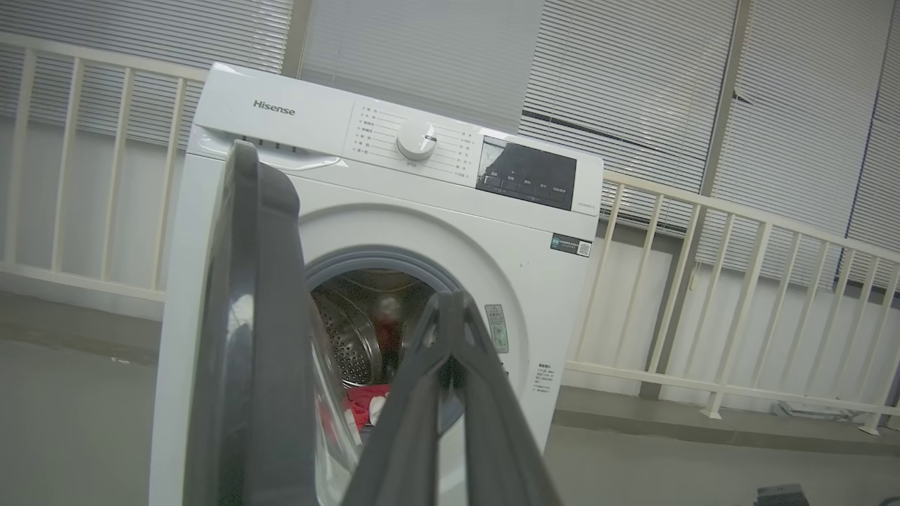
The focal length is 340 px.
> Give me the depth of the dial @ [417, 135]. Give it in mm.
468 mm
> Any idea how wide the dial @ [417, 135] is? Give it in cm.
5.3 cm
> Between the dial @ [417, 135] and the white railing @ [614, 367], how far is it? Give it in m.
1.575 m
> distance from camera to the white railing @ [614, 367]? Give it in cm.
164.4 cm
